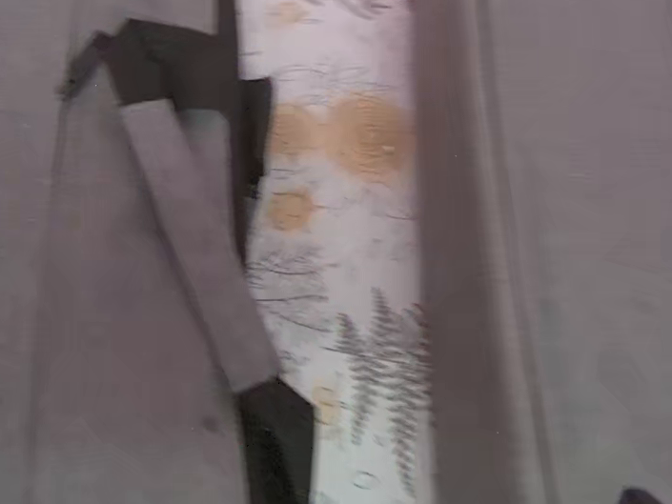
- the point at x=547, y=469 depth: 0.214 m
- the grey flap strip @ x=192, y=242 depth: 0.232 m
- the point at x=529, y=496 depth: 0.212 m
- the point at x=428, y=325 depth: 0.278 m
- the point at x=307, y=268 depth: 0.278 m
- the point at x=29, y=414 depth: 0.216 m
